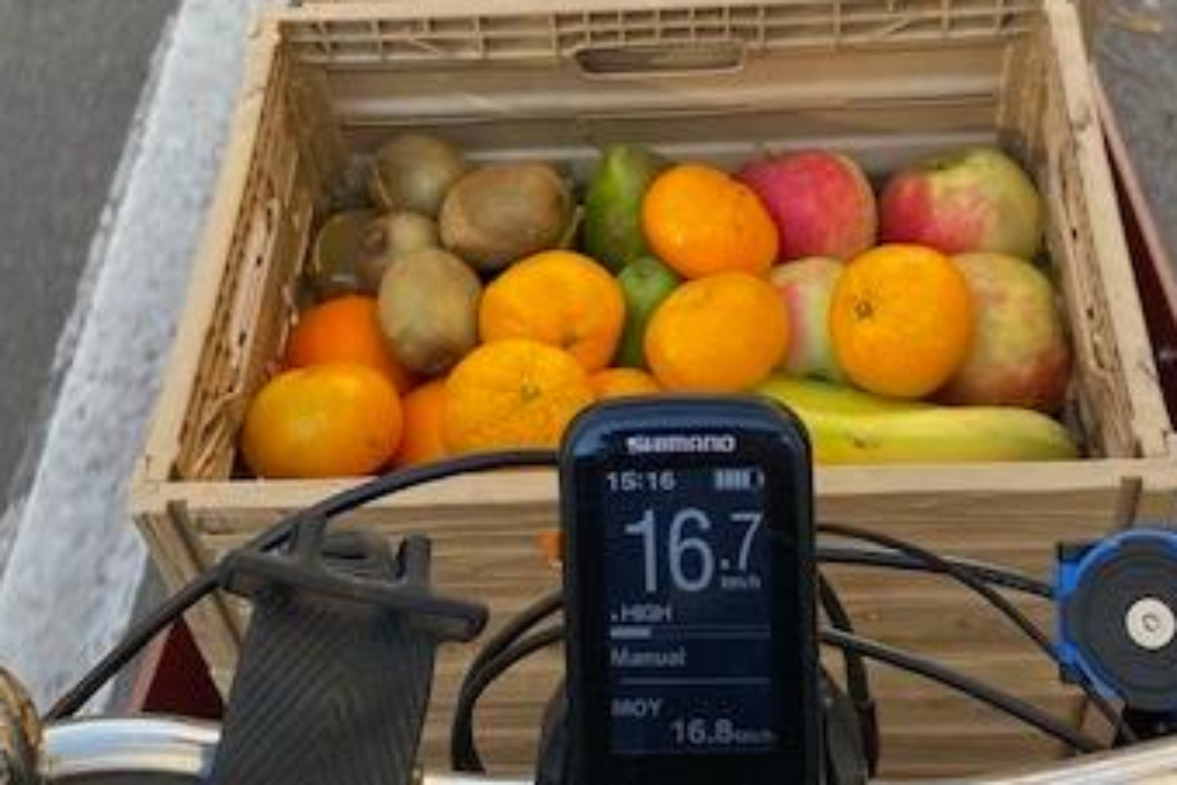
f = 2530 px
the banana near (914, 428) distance from viewpoint - 943 mm
